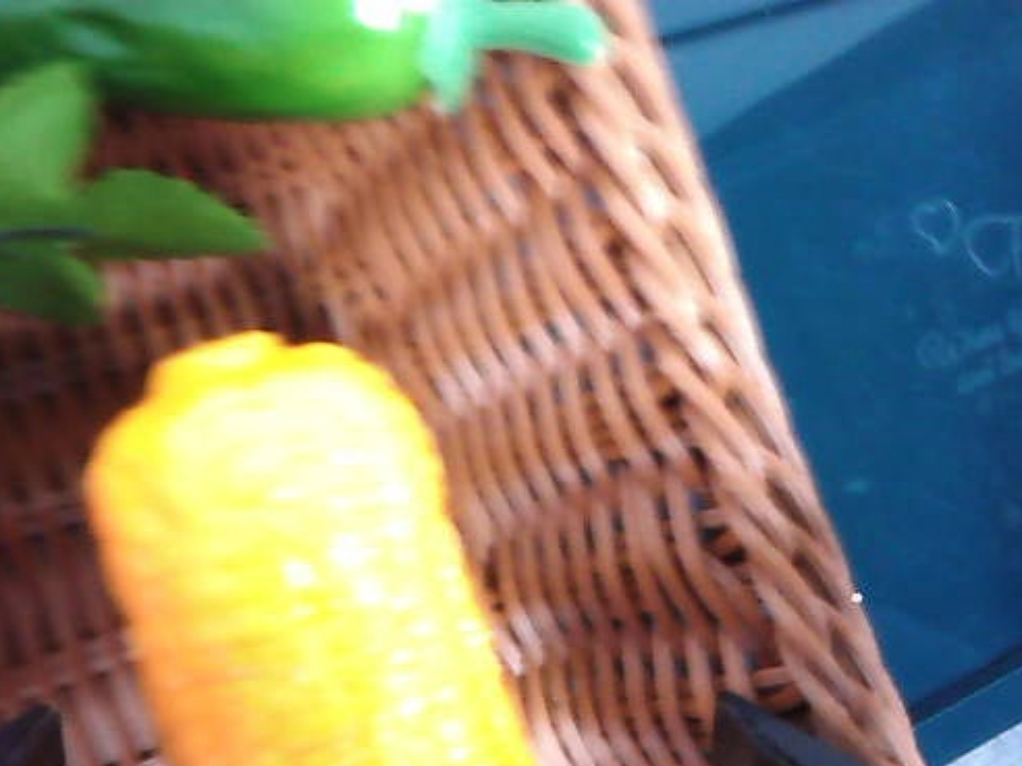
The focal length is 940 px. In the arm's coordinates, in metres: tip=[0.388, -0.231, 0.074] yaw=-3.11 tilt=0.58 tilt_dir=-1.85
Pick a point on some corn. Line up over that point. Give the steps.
Corn: at (335, 686)
Where the gripper would land: (399, 725)
Gap right in the image: about -0.010 m
Gap up in the image: about 0.005 m
Image right, in the arm's axes = (cos(yaw), sin(yaw)) = (cos(-3.11), sin(-3.11)) = (-1.000, -0.032)
Image up, in the arm's axes = (-sin(yaw), cos(yaw)) = (0.032, -1.000)
Move = gap right * image right + gap up * image up = -0.010 * (-1.000, -0.032) + 0.005 * (0.032, -1.000) = (0.010, -0.005) m
Target = tip + move = (0.388, -0.231) + (0.010, -0.005) = (0.398, -0.236) m
Length of the move = sqrt(0.010^2 + (-0.005)^2) = 0.011 m
Already lined up (within 0.02 m)? 0.011 < 0.02, so yes
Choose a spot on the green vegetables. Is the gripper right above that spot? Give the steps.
Green vegetables: at (25, 231)
Where the gripper would land: (399, 725)
Gap right in the image: about -0.051 m
Gap up in the image: about 0.067 m
Image right, in the arm's axes = (cos(yaw), sin(yaw)) = (cos(-3.11), sin(-3.11)) = (-1.000, -0.032)
Image up, in the arm's axes = (-sin(yaw), cos(yaw)) = (0.032, -1.000)
Move = gap right * image right + gap up * image up = -0.051 * (-1.000, -0.032) + 0.067 * (0.032, -1.000) = (0.053, -0.065) m
Target = tip + move = (0.388, -0.231) + (0.053, -0.065) = (0.441, -0.296) m
Length of the move = sqrt(0.053^2 + (-0.065)^2) = 0.084 m
Lined up (within 0.02 m)? 0.084 >= 0.02, so no
